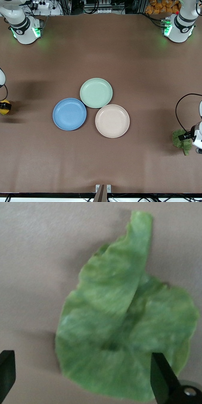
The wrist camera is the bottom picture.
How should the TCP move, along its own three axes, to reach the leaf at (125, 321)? It's 32 millimeters right, 26 millimeters up and 17 millimeters forward.
